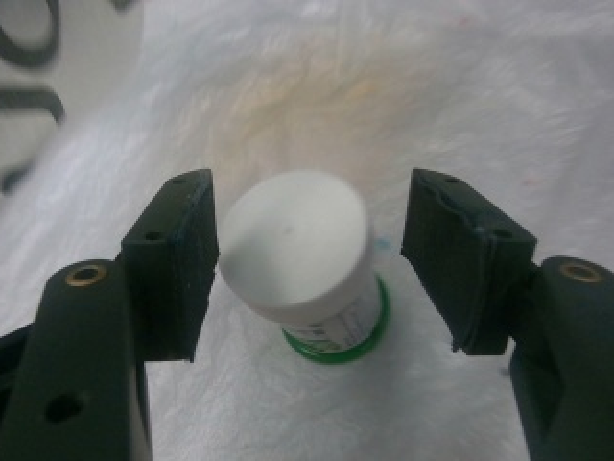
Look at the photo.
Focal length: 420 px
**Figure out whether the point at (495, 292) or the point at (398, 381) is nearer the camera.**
The point at (495, 292).

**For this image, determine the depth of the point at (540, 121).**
16.5cm.

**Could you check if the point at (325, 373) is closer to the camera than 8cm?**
Nope.

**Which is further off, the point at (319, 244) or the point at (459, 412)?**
The point at (459, 412).

